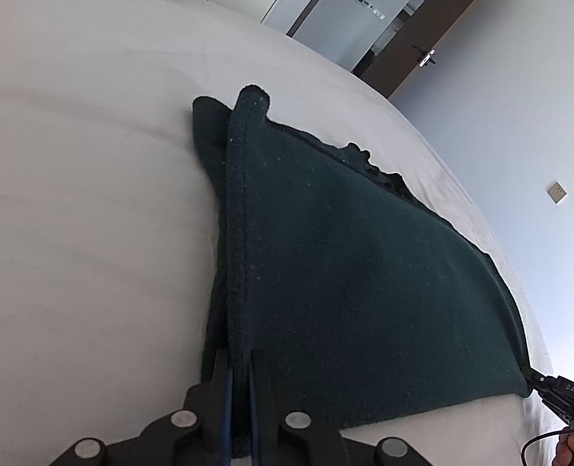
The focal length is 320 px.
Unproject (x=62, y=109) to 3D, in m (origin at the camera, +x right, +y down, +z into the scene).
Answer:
(-0.151, -0.095, 0.171)

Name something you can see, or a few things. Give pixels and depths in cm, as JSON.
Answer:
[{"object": "dark green fleece garment", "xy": [353, 280], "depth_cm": 20.0}, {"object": "brown door", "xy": [424, 39], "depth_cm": 188.4}, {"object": "white bed sheet", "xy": [8, 229], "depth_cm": 10.1}]

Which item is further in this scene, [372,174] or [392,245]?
[372,174]

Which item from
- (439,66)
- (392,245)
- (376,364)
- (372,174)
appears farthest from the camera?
(439,66)

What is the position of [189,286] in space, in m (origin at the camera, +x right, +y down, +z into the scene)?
(-0.045, 0.025, 0.141)

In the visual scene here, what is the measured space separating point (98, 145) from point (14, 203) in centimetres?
7.1

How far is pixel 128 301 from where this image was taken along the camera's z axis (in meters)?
0.117

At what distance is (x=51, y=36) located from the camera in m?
0.240

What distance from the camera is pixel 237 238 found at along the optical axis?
6.45 inches

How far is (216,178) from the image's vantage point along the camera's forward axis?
207 mm

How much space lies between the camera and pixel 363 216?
0.255m

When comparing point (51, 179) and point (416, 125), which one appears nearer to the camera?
point (51, 179)

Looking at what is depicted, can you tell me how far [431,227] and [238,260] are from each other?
272 millimetres

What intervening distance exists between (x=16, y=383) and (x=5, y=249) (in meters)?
0.059

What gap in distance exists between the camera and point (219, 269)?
0.155 metres

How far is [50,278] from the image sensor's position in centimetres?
10.1

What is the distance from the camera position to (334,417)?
5.40 inches

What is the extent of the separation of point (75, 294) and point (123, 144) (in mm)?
115
